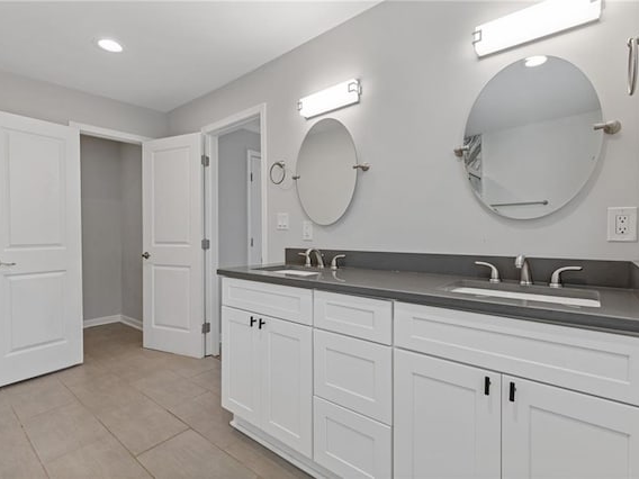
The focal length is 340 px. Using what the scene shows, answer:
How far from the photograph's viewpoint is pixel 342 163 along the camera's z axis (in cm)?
213

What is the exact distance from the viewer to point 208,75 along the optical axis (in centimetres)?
282

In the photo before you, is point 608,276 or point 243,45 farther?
point 243,45

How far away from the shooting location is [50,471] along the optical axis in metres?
1.60

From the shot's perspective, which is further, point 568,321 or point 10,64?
point 10,64

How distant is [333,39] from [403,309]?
6.01 feet

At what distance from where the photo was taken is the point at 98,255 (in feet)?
13.8

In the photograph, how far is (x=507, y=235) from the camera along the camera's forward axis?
153 centimetres

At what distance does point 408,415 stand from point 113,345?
333 centimetres

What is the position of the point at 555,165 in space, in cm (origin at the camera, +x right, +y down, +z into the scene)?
(98, -31, 141)

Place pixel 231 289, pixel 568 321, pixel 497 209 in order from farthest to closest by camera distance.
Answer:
pixel 231 289 → pixel 497 209 → pixel 568 321

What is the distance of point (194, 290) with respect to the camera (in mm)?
3125

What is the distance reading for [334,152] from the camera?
7.14 feet

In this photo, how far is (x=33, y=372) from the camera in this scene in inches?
105

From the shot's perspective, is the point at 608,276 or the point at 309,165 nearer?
the point at 608,276

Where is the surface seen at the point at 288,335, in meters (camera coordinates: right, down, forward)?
(-0.15, 0.46, 1.60)

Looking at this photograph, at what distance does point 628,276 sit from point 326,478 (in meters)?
1.48

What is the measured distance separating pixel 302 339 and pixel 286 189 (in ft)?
4.17

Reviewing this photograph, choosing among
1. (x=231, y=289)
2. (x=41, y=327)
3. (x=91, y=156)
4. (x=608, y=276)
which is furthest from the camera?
(x=91, y=156)

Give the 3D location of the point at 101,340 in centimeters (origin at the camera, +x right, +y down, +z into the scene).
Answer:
(-235, 109, 362)

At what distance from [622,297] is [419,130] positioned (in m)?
1.13

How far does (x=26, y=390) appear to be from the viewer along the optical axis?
2.47m

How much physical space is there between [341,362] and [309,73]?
1900 millimetres
